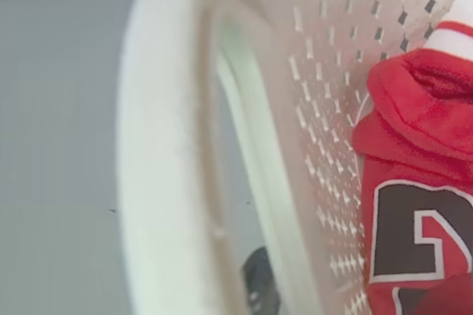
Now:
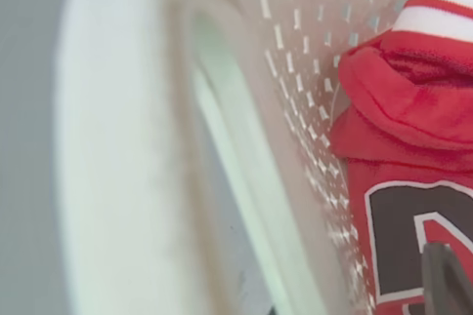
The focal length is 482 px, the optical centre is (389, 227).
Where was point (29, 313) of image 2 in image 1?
out of view
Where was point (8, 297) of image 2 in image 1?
out of view
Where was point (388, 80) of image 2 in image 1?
moved
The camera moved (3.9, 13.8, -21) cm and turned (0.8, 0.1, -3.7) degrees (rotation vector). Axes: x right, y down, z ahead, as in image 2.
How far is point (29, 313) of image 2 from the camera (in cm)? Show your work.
Same point in image 1: out of view, so can't triangulate
Depth ≈ 43.1 cm
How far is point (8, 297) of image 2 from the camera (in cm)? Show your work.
Same point in image 1: out of view, so can't triangulate
Depth ≈ 43.3 cm
